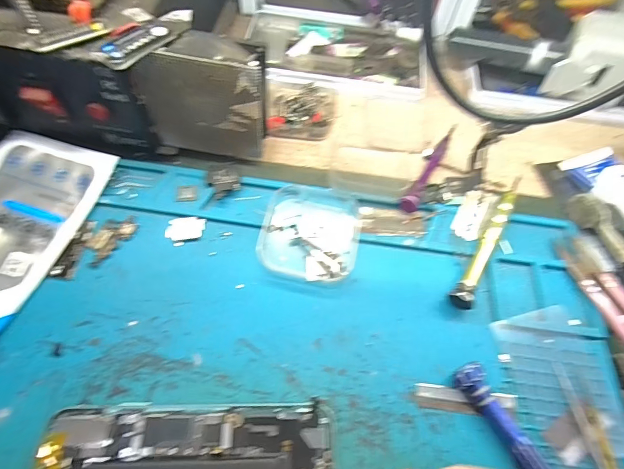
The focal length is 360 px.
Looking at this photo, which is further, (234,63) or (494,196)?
(494,196)

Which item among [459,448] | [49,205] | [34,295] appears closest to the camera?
[459,448]

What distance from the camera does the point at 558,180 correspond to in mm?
298

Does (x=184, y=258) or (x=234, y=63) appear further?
(x=184, y=258)

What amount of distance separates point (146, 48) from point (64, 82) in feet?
0.210

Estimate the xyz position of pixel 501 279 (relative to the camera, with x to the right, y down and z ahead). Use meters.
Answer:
(0.130, 0.030, 0.244)

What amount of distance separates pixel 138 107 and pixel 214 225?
0.094m

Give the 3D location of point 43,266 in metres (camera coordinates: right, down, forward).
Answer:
(-0.172, 0.021, 0.228)

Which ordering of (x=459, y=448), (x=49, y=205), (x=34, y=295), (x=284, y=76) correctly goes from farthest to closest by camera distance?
(x=284, y=76) → (x=49, y=205) → (x=34, y=295) → (x=459, y=448)

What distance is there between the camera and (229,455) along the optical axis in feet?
0.609

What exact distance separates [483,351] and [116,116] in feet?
0.932

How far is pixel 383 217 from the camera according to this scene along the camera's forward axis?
0.871 ft

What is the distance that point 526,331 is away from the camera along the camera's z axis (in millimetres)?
229

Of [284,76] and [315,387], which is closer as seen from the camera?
[315,387]

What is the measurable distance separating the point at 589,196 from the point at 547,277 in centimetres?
7.6

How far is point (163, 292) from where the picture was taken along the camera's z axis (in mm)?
228

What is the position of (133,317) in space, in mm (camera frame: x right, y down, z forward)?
(-110, 51, 220)

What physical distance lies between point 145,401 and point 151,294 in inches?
2.47

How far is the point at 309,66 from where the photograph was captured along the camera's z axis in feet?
1.125

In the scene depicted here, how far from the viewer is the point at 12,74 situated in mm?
222

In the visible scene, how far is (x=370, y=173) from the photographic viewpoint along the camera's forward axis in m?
0.291

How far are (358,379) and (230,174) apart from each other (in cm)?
16.8

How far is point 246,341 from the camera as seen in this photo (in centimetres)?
21.8
